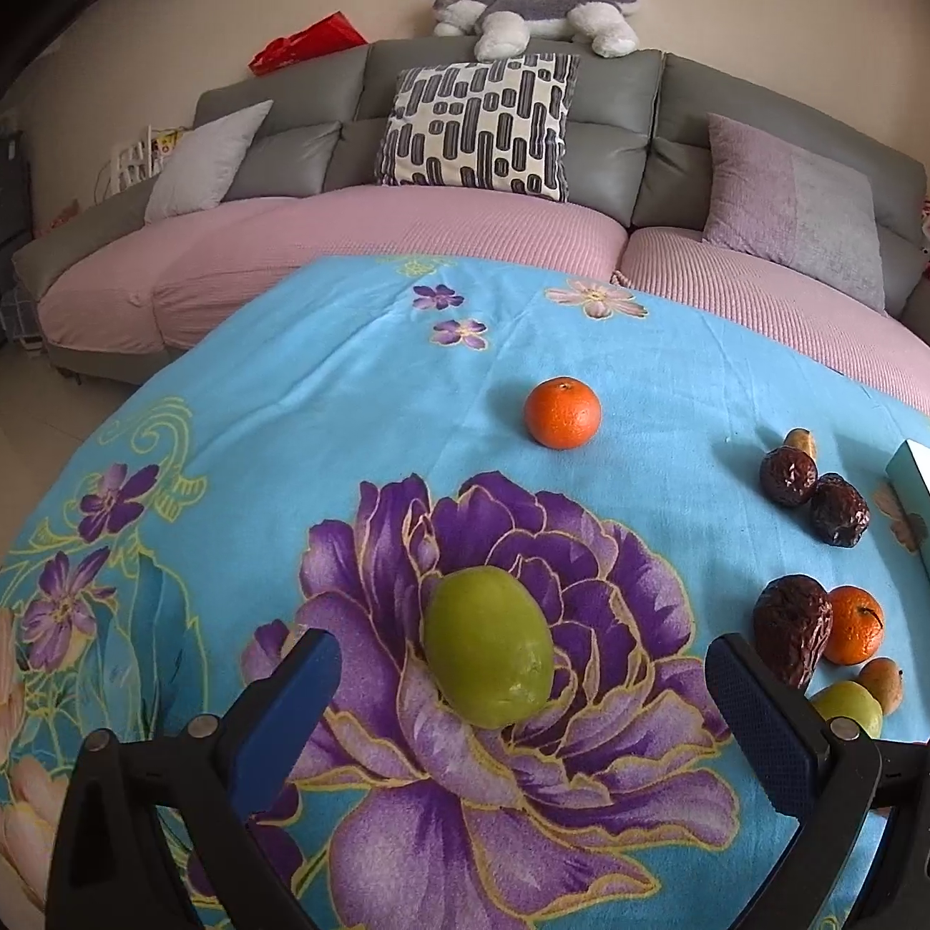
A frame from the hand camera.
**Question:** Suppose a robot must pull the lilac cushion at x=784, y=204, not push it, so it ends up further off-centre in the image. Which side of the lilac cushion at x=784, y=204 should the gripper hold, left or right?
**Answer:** right

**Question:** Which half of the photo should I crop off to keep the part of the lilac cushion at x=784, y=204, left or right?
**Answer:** left

